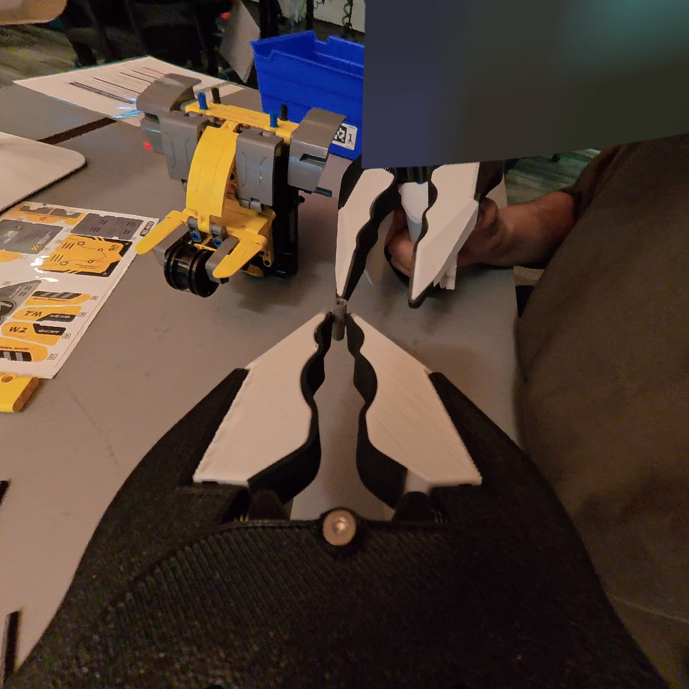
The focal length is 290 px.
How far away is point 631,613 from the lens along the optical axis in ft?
0.428

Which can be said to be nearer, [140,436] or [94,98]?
[140,436]

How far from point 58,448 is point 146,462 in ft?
0.518

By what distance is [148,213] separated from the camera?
305 millimetres

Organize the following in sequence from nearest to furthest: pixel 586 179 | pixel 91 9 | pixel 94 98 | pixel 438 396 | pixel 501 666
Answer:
pixel 501 666 → pixel 438 396 → pixel 586 179 → pixel 94 98 → pixel 91 9

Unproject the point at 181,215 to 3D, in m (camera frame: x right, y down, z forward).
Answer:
(-0.111, -0.088, 0.197)

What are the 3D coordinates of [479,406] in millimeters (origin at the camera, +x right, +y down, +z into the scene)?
(107, 49, 228)

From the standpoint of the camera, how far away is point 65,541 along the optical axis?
0.144 m

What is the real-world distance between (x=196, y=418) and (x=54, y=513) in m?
0.148

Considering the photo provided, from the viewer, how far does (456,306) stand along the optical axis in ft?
0.968

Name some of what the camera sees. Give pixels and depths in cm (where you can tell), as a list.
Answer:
- blue plastic bin (309,78): 39.0 cm
- small grey pin (340,320): 14.7 cm
- brick-built model (231,186)
- matte grey table (156,373): 20.3 cm

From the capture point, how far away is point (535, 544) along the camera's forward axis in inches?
2.11

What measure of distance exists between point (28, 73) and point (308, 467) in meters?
3.856

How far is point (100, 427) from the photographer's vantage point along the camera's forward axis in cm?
17.7

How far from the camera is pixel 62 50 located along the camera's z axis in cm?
260.8

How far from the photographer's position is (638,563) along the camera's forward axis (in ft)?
0.417

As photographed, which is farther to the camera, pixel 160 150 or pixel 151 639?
pixel 160 150

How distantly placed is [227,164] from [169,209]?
18.9 centimetres
